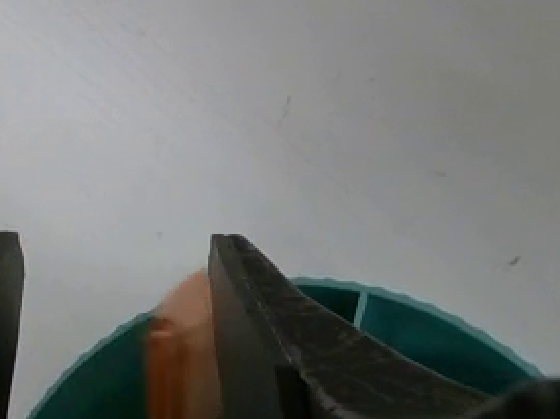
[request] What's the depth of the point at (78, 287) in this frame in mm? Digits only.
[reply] 305
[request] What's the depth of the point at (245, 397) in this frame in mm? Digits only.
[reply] 102
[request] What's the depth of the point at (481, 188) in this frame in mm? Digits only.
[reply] 292
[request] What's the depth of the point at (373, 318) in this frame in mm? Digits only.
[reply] 185
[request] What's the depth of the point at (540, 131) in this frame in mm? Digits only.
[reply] 297
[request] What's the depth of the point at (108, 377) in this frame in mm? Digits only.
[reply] 192
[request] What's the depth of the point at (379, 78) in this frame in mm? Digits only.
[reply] 316
